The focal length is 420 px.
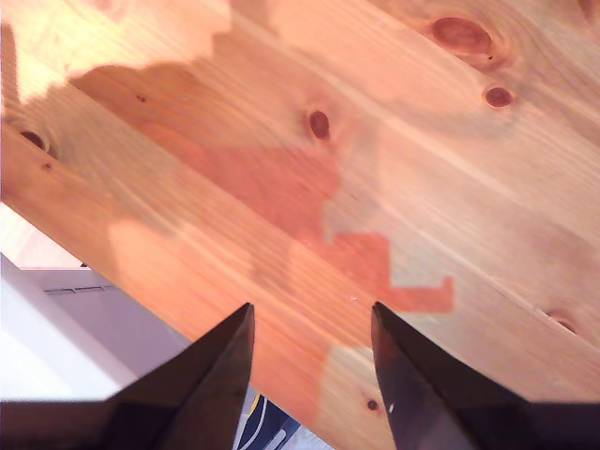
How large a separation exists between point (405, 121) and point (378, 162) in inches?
1.12

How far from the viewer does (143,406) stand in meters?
0.06

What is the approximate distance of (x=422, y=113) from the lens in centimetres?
24.7

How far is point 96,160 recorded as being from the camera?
0.871 feet

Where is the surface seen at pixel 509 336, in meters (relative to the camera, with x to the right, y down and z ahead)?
(0.115, 0.061, 0.240)

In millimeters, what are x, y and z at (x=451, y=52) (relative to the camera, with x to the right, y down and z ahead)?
(84, -101, 246)

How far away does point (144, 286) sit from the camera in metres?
0.26

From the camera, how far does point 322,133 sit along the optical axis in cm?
25.2

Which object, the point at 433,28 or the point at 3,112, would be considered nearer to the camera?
the point at 433,28

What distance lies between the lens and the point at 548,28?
24.1cm

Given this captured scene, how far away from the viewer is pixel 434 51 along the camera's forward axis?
24.7cm

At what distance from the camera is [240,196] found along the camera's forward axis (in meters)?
0.26

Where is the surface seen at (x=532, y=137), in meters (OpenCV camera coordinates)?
(0.128, -0.051, 0.241)

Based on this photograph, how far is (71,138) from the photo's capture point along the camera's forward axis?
0.27 metres

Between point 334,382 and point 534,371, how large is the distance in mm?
113

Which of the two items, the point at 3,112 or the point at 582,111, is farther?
the point at 3,112

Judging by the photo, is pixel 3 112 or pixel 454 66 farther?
pixel 3 112

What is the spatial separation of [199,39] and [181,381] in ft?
0.76

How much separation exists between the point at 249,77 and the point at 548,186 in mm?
184

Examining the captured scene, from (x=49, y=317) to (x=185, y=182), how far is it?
0.12 meters

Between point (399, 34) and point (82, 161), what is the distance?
0.21m
